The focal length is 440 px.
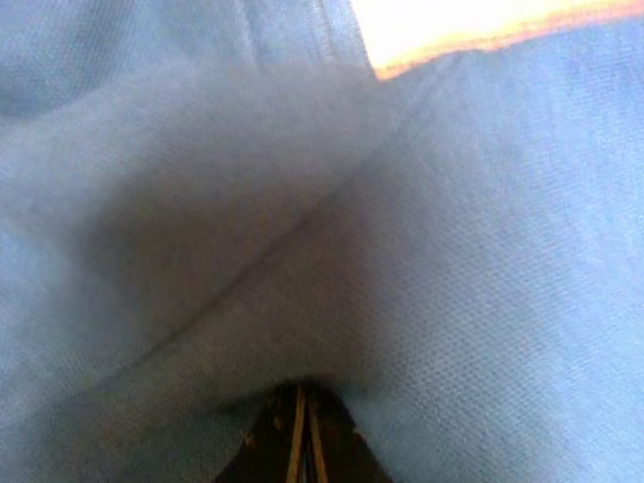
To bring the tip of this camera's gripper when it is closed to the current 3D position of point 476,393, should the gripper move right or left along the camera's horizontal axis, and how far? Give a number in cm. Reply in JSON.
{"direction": "right", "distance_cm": 3.8}

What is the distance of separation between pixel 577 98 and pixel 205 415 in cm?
11.7

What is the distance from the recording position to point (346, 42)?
0.110 metres

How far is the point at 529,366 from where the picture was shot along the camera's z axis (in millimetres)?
98

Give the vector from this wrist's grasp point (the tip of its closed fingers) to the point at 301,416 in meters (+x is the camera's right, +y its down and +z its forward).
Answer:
(0.000, -0.002, -0.015)

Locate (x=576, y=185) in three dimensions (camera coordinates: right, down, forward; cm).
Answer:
(6.1, -1.3, 10.7)

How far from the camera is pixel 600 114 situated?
0.358ft

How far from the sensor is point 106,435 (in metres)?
0.097

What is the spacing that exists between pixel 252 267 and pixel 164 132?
1.52 inches

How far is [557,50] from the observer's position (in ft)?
0.360

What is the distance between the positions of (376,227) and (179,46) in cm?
6.7

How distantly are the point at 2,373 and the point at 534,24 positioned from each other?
0.153 metres

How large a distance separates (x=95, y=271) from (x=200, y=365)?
0.109ft

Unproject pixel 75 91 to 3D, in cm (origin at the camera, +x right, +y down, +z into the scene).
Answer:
(-6.1, -3.7, 10.5)

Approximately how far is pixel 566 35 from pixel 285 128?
0.244ft

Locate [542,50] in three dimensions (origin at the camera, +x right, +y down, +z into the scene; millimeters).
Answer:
(55, -48, 110)

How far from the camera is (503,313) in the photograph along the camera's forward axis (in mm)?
99

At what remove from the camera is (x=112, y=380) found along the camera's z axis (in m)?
0.098

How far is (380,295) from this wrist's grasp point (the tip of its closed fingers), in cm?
2.8

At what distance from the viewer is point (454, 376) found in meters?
0.095

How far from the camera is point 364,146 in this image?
0.105m
